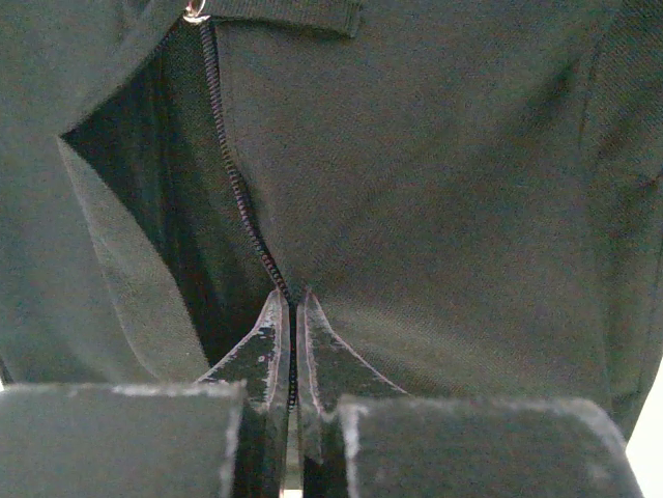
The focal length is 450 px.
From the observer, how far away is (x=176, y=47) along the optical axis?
0.181 m

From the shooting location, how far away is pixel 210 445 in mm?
31

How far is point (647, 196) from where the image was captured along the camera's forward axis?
20.8 cm

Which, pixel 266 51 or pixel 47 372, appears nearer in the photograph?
pixel 266 51

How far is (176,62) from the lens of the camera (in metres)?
0.183

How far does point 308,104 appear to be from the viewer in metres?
0.180

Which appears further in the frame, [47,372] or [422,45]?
[47,372]

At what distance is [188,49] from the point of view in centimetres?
18.2

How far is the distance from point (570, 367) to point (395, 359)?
87 mm

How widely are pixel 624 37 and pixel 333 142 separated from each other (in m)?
0.128

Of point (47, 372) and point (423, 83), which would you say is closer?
point (423, 83)

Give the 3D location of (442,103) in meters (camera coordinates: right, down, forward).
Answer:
(0.045, -0.060, 0.187)

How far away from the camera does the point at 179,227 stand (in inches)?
7.83

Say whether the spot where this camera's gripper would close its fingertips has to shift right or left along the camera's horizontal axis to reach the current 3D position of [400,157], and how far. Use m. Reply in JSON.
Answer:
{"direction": "right", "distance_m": 0.041}

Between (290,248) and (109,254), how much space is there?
0.244 feet

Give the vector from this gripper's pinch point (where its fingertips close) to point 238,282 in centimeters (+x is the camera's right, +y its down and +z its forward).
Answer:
(-3.0, -0.1, 5.5)

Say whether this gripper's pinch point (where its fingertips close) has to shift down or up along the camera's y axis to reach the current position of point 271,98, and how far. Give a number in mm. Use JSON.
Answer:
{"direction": "up", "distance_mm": 77}

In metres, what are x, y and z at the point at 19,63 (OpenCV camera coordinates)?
(-0.147, -0.087, 0.198)

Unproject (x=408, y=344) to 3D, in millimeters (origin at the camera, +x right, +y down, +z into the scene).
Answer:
(36, 45, 212)

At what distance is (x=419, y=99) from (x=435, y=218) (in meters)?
0.051

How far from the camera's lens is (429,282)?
0.680ft

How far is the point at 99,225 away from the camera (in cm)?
17.3

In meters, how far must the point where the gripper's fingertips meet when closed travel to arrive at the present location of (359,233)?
0.055

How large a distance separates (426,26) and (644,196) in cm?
12.4

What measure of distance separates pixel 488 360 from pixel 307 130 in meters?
0.139
